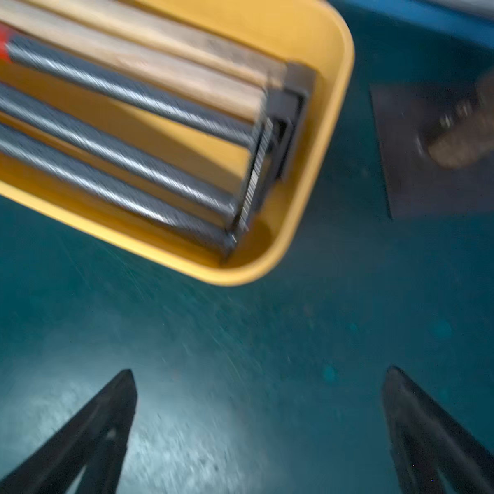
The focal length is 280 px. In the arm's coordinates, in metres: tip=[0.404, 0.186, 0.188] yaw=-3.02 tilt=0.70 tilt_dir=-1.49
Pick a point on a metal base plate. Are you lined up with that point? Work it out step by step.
Metal base plate: pixel (427, 189)
Going straight down, the gripper lands at: (251, 341)
Gap right in the picture ≈ 0.184 m
Gap up in the picture ≈ 0.145 m
Picture right, in the arm's axes = (cos(yaw), sin(yaw)) = (cos(-3.02), sin(-3.02)) = (-0.993, -0.121)
Picture up, in the arm's axes = (-sin(yaw), cos(yaw)) = (0.121, -0.993)
Move = gap right · picture right + gap up · picture up = 0.184 · (-0.993, -0.121) + 0.145 · (0.121, -0.993) = (-0.165, -0.166) m
Target = tip + move = (0.404, 0.186) + (-0.165, -0.166) = (0.239, 0.020) m
Length of the move = √((-0.165)² + (-0.166)²) = 0.234 m
Lined up (within 0.02 m)? 0.234 ≥ 0.02, so no
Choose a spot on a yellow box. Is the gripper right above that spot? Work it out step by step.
Yellow box: pixel (295, 29)
Going straight down, the gripper lands at: (251, 341)
Gap right in the picture ≈ 0.037 m
Gap up in the picture ≈ 0.272 m
Picture right, in the arm's axes = (cos(yaw), sin(yaw)) = (cos(-3.02), sin(-3.02)) = (-0.993, -0.121)
Picture up, in the arm's axes = (-sin(yaw), cos(yaw)) = (0.121, -0.993)
Move = gap right · picture right + gap up · picture up = 0.037 · (-0.993, -0.121) + 0.272 · (0.121, -0.993) = (-0.004, -0.275) m
Target = tip + move = (0.404, 0.186) + (-0.004, -0.275) = (0.400, -0.089) m
Length of the move = √((-0.004)² + (-0.275)²) = 0.275 m
Lined up (within 0.02 m)? 0.275 ≥ 0.02, so no
